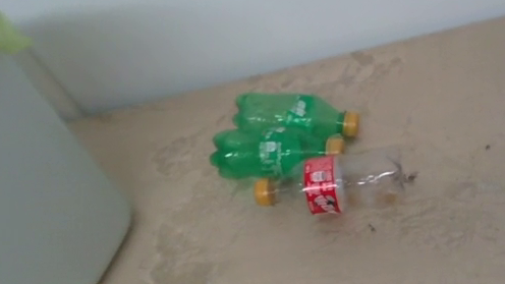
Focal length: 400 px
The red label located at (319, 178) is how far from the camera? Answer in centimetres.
~40.4 centimetres.
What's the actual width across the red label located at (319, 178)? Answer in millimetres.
~33 millimetres.
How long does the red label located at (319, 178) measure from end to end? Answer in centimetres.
~5.6 centimetres.
